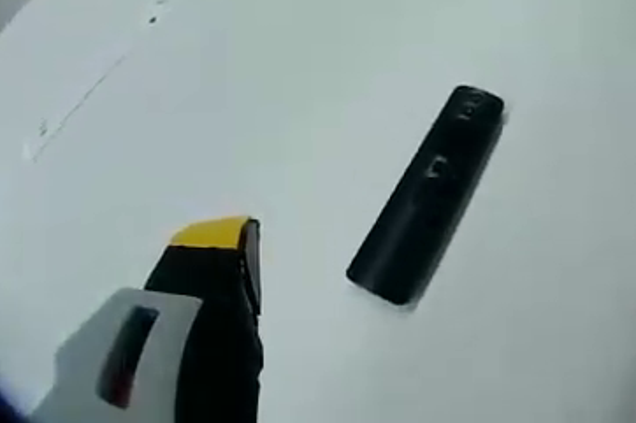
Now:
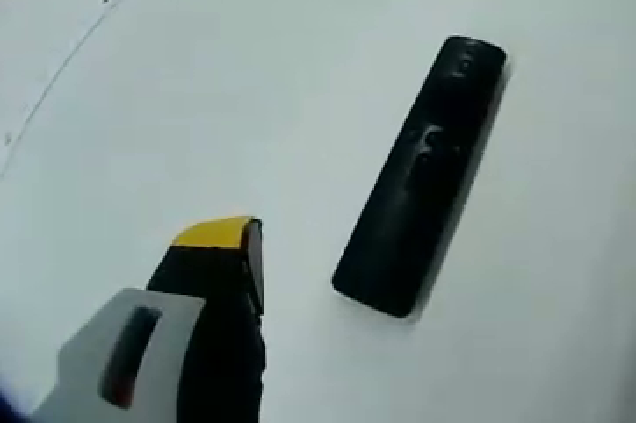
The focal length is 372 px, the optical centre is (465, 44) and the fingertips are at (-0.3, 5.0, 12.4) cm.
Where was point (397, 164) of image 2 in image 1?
[409, 183]
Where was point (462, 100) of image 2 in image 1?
[465, 138]
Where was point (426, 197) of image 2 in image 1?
[429, 211]
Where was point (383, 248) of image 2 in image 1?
[393, 247]
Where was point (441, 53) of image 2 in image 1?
[450, 100]
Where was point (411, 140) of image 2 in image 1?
[421, 167]
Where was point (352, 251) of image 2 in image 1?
[366, 249]
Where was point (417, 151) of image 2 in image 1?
[425, 175]
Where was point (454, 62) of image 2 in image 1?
[459, 108]
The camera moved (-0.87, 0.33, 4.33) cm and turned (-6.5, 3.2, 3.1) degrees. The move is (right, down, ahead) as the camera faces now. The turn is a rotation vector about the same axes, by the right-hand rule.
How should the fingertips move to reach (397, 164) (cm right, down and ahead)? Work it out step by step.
Same point in image 1: (409, 183)
Lens distortion: too large to triangulate
Estimated depth ≈ 16.4 cm
Right of the camera ≈ -3.1 cm
Down from the camera ≈ 5.5 cm
Offset = (right, down, depth) − fingertips = (-3.1, 5.5, 16.4) − (-0.3, 5.0, 12.4) = (-2.8, 0.5, 4.0) cm
Is that point where the fingertips would close? no
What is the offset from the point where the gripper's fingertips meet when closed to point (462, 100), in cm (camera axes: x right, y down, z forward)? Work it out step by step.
Same point in image 1: (465, 138)
Lens distortion: small
With the camera's turn undone = (465, 138) rotated by (6.5, -3.2, -3.1) degrees = (448, 95)
Shift in x = 448 − 462 = -14 px
Pixels from centre = 448 − 465 = -17 px
Depth = (focal length × move right − pixels from centre × move ahead) ÷ shift = (372 × (-0.87) − (-17) × 4.33) ÷ (-14) = (-323.64 − (-73.61)) ÷ (-14) = -250.03 ÷ (-14) = 17.9 cm
Right of the camera = (x − centre x) × depth ÷ focal length = (462 − 465) × 17.9 ÷ 372 = -0.1 cm
Down from the camera = (y − centre y) × depth ÷ focal length = (100 − 44) × 17.9 ÷ 372 = 2.7 cm
Offset = (right, down, depth) − fingertips = (-0.1, 2.7, 17.9) − (-0.3, 5.0, 12.4) = (0.2, -2.3, 5.5) cm
Is that point where the fingertips would close? no
